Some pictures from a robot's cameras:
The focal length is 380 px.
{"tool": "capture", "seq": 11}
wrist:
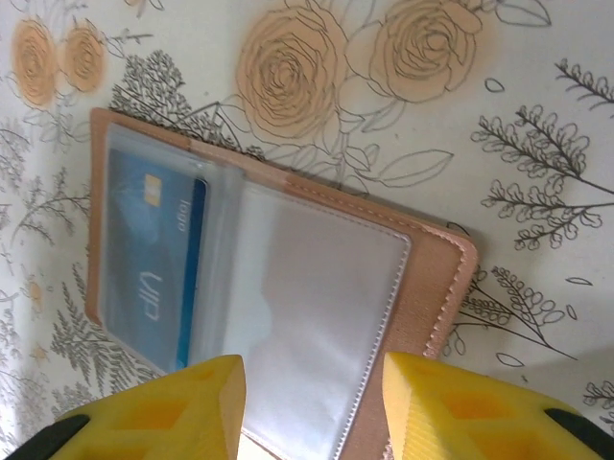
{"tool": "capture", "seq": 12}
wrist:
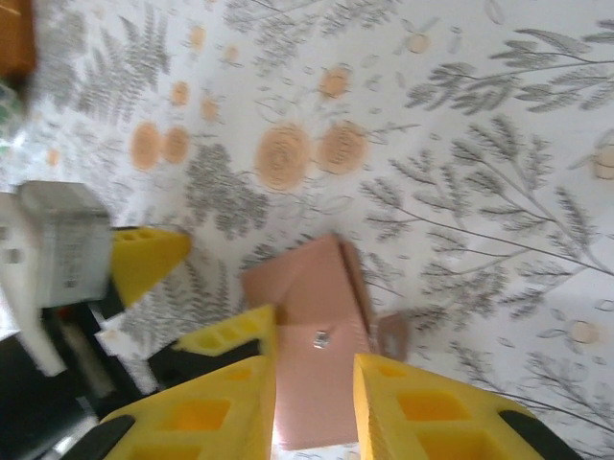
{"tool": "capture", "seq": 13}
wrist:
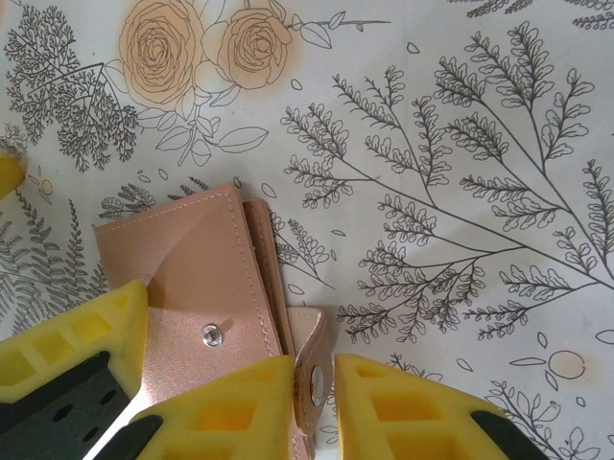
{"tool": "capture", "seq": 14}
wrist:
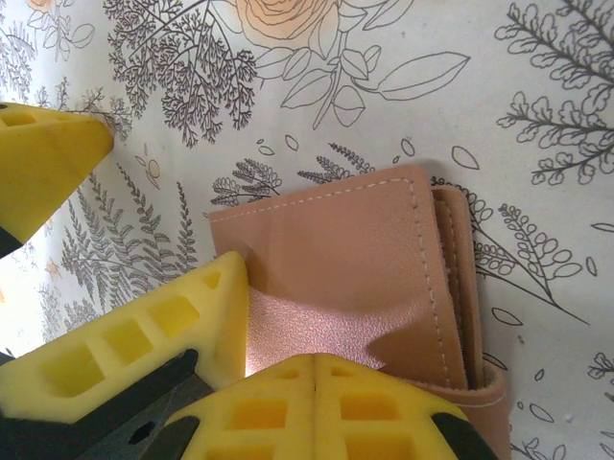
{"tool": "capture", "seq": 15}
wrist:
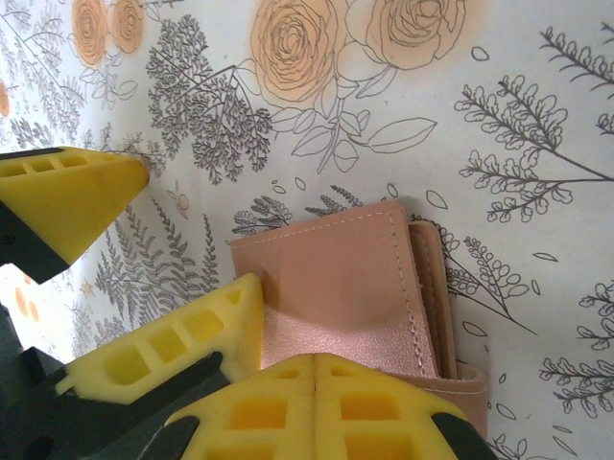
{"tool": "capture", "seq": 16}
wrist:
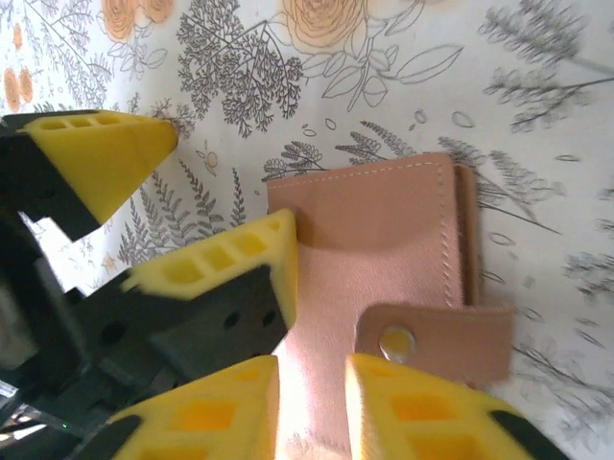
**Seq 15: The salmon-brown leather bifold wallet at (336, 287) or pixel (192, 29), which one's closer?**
the salmon-brown leather bifold wallet at (336, 287)

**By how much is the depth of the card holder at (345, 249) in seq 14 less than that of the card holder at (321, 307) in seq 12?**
4.4 in

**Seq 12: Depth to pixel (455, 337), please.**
6.8 in

